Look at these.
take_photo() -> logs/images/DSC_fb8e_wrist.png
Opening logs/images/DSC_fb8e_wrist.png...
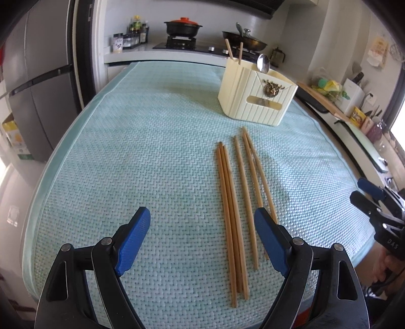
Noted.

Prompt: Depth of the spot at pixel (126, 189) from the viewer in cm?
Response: 18.5

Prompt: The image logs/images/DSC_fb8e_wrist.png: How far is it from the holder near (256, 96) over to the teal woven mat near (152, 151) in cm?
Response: 24.0

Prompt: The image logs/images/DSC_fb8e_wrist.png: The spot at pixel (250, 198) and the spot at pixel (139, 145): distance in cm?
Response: 18.9

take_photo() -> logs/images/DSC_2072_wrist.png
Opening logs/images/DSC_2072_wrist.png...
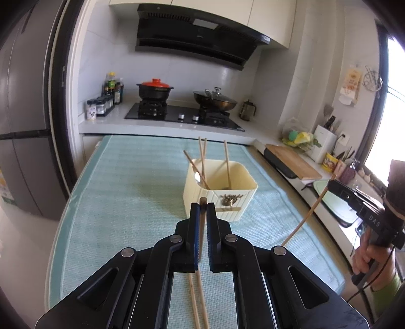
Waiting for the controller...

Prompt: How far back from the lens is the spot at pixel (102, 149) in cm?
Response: 57.1

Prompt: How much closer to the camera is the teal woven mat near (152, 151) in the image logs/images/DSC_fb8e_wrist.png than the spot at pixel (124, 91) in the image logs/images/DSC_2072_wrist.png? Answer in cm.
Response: 81.0

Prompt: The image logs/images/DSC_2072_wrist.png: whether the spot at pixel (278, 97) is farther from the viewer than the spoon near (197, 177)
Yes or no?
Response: Yes

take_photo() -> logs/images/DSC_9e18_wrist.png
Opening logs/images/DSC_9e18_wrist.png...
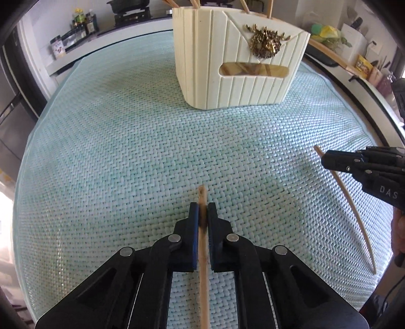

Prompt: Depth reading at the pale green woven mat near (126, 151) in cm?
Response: 15.8

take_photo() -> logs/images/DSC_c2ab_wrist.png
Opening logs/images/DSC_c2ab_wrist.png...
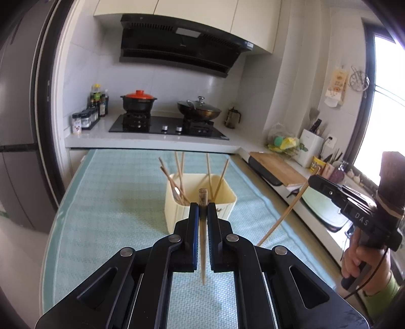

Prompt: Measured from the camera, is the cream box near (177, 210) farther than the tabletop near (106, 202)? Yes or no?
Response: No

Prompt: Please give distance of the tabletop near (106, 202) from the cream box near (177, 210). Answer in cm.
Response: 25.8

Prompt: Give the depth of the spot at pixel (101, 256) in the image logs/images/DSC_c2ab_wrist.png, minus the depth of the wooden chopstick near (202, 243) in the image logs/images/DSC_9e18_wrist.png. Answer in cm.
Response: 15.3

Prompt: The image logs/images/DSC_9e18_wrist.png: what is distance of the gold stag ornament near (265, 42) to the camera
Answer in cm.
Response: 11.0

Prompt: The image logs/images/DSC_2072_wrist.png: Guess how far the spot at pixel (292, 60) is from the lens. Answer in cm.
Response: 78.3

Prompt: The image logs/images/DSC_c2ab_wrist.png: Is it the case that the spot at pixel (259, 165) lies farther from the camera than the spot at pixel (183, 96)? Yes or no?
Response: No

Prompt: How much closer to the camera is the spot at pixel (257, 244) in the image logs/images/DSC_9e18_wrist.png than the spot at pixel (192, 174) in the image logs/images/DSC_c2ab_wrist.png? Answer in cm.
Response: 32.2

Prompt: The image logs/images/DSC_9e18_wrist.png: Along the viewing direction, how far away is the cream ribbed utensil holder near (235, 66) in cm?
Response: 13.9

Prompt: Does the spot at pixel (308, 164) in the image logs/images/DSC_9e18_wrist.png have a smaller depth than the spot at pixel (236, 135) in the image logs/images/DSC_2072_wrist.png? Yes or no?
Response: Yes

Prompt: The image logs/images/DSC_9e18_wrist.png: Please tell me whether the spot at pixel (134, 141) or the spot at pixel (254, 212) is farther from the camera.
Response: spot at pixel (134, 141)

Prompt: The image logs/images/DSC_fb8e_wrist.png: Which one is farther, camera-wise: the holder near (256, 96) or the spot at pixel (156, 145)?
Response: holder near (256, 96)

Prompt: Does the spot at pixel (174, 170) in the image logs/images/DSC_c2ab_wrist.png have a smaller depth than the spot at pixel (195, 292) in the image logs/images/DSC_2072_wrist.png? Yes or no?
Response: No

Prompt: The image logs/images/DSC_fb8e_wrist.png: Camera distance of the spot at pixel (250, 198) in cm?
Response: 21.1

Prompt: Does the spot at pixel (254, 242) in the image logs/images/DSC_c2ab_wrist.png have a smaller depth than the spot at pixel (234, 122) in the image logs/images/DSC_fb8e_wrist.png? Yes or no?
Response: No

